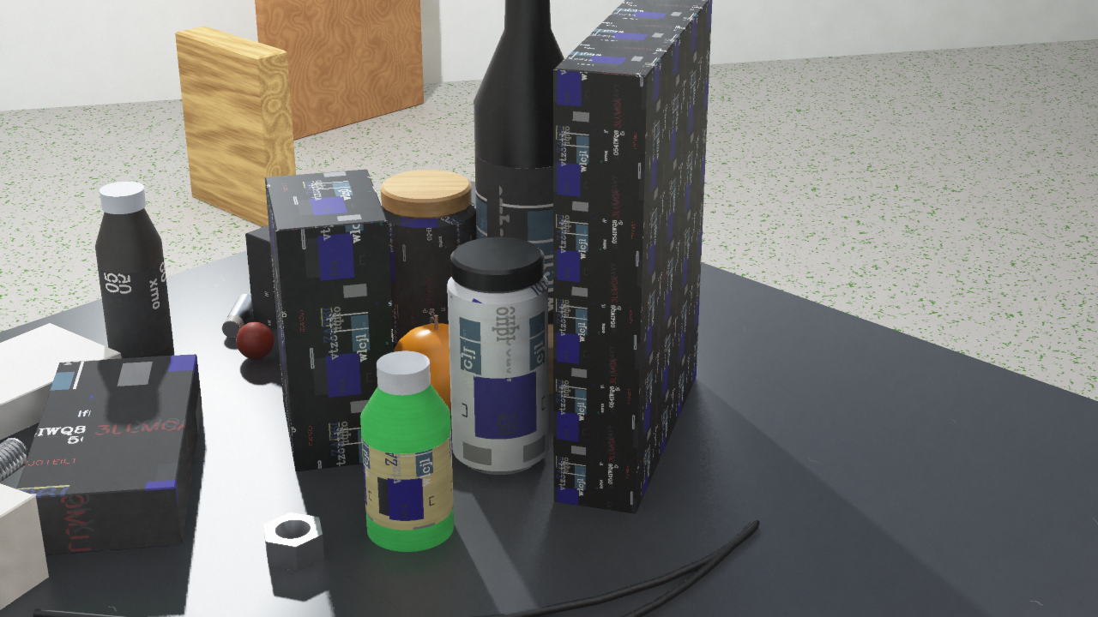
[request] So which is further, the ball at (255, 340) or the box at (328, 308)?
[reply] The ball
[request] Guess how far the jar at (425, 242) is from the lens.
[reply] 43.2 inches
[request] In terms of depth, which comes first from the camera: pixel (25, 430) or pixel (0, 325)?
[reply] Pixel (25, 430)
